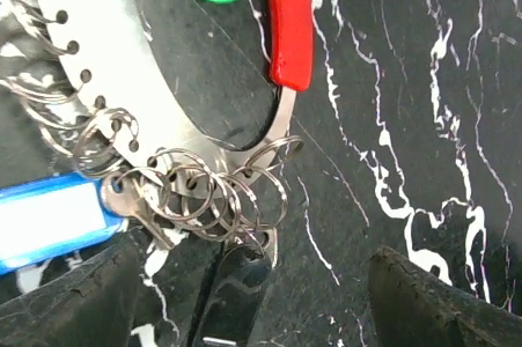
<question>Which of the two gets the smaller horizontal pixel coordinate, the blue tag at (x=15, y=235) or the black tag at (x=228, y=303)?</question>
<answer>the blue tag</answer>
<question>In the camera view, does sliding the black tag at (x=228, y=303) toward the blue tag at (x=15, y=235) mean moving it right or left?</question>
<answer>left</answer>
